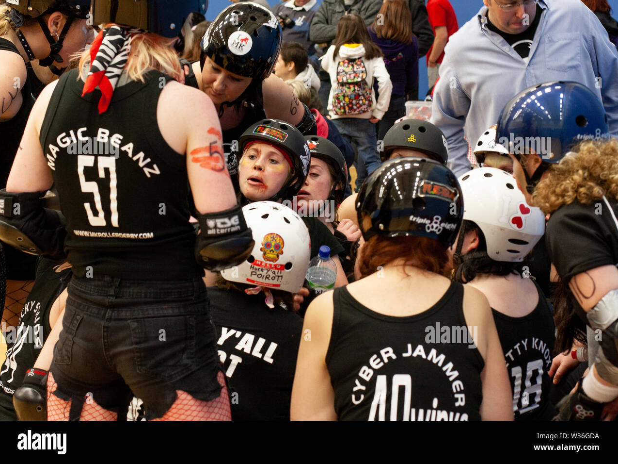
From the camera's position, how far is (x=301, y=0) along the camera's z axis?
8289 millimetres

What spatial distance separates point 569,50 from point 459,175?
93 cm

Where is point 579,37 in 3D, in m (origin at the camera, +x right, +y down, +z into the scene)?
(1.45, -1.04, 3.50)

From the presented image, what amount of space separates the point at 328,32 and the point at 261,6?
500 cm

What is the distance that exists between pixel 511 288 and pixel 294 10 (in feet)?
21.5

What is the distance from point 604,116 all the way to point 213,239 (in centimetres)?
151

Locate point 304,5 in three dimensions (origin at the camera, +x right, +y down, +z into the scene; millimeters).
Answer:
(-62, -2870, 8289)

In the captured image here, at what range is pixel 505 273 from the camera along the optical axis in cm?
254

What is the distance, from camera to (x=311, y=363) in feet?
6.07

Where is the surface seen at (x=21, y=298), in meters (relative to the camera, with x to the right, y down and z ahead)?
(-1.44, 0.33, 3.27)

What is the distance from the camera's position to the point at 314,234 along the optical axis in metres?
3.22

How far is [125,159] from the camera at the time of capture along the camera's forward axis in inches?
68.0

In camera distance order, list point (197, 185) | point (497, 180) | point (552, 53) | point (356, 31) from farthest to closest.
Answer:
point (356, 31) → point (552, 53) → point (497, 180) → point (197, 185)

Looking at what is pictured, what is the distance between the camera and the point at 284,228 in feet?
8.57

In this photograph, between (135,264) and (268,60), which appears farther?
(268,60)

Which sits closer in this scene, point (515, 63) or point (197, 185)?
point (197, 185)

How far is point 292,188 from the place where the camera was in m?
3.33

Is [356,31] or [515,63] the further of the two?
[356,31]

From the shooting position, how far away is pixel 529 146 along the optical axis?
2237 mm

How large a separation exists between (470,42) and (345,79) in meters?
3.19

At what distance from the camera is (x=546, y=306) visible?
248cm

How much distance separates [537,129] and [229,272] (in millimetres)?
1214
